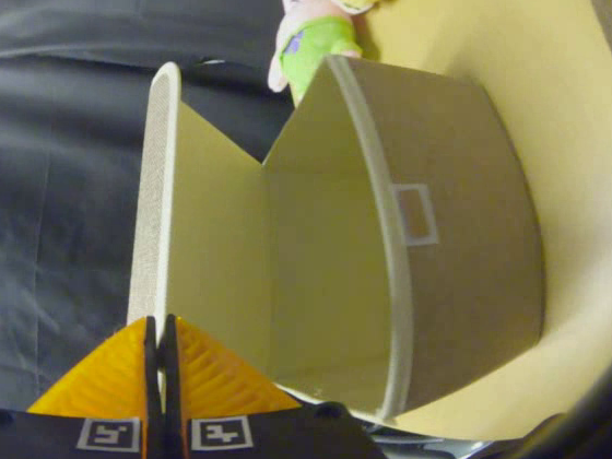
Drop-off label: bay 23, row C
What is the distance between the box near <440, 242> and point <199, 396>, measured point to point? Answer in millimeters. Just the number.

152

How far off is the box near <440, 242> from whoever took this picture? Answer in millimeters. Just the number.

194

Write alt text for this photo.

An open, empty fabric bin with a lid sits in front of a robot gripper, with a pink and green plush toy behind it.

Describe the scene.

A gripper with orange fingers and black-and-white square markers is next to an open beige container with a cream lining. The container rests on a yellowish surface, and a soft toy is partly visible at the top. Dark, wrinkled fabric fills the left side.

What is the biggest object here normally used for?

It is normally used for storing and organizing household items.

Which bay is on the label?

Bay 23

